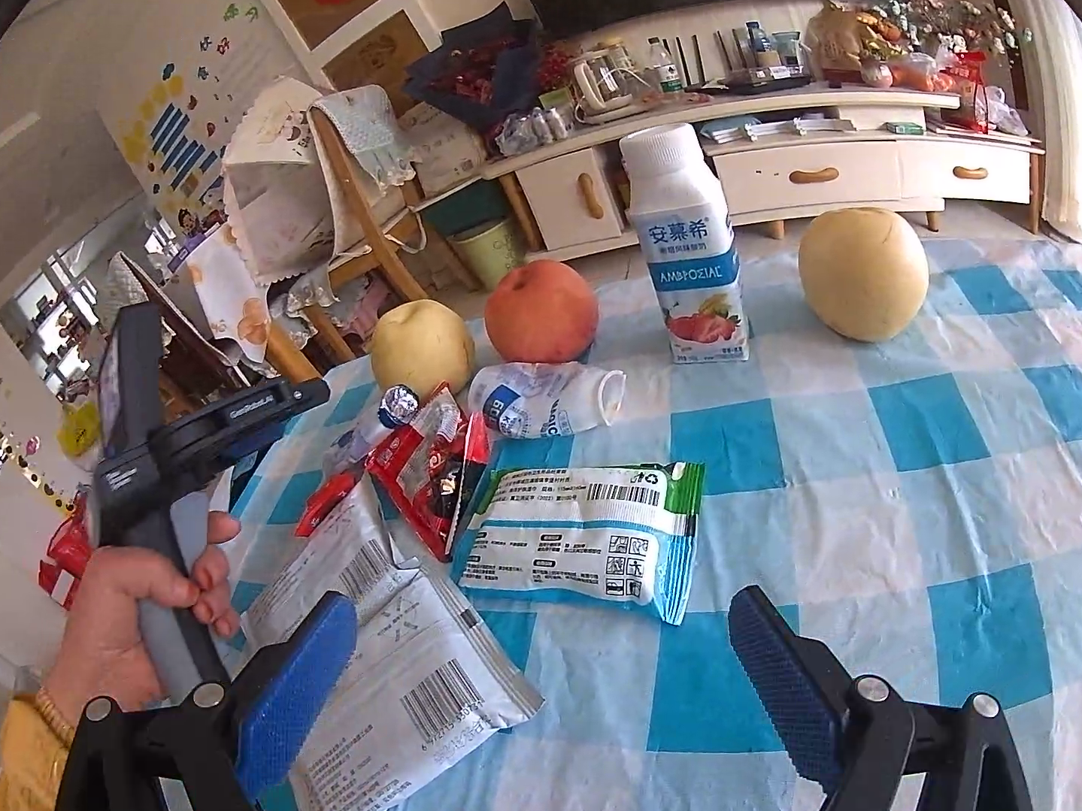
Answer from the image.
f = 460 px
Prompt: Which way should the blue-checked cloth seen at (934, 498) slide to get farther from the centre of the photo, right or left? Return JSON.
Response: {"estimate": "right"}

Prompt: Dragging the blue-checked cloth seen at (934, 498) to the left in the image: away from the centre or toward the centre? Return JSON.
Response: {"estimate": "toward the centre"}

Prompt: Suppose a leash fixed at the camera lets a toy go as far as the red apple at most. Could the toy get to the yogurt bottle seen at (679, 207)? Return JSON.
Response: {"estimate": "yes"}

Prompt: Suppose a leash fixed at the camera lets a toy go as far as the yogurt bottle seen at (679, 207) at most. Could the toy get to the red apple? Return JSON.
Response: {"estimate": "no"}

